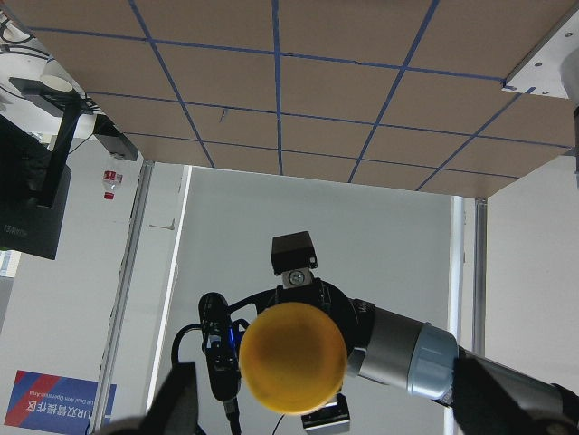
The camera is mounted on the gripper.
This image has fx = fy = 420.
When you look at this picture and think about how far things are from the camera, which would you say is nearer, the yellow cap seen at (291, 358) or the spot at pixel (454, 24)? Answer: Pretty sure it's the yellow cap seen at (291, 358).
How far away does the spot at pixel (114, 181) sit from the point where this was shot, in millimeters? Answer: I'd say 1464 millimeters.
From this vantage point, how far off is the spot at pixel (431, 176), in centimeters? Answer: I'd estimate 132.7 centimeters.
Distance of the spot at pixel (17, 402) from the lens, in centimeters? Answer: Estimated at 241.2 centimeters.
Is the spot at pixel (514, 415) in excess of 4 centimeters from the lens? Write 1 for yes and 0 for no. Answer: 1
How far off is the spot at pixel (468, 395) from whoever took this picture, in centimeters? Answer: Somewhere near 13.4 centimeters.
